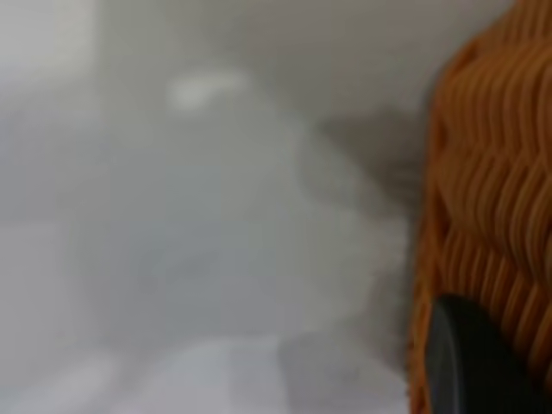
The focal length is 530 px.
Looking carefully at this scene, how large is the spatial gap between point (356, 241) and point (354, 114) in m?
0.04

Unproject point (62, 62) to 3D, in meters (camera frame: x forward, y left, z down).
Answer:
(0.132, 0.054, -0.037)

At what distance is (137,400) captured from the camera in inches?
6.79

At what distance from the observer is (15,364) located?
156mm

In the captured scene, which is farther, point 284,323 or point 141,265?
point 284,323

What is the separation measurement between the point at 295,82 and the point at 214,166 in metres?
0.03

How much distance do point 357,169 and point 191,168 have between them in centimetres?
5.2

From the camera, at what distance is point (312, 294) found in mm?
178

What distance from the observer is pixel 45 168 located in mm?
139

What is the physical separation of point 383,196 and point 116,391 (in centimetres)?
10.5

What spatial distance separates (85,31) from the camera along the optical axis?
131 millimetres

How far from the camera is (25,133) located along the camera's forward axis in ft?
0.44

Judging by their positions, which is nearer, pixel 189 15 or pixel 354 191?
pixel 189 15

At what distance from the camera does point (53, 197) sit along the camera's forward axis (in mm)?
142

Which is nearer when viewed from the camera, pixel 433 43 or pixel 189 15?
pixel 189 15

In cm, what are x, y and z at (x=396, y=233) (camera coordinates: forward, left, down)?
(17.7, -3.8, 0.7)

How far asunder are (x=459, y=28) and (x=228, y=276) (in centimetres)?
10.2

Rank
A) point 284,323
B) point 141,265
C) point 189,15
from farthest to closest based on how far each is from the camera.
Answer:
point 284,323 > point 141,265 > point 189,15

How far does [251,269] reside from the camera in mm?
168

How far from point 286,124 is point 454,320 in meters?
0.07

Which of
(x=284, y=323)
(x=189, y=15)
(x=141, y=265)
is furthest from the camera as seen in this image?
(x=284, y=323)

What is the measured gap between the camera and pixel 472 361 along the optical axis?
0.10 meters

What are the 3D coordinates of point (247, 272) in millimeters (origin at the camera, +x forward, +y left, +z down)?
(168, 11, 19)
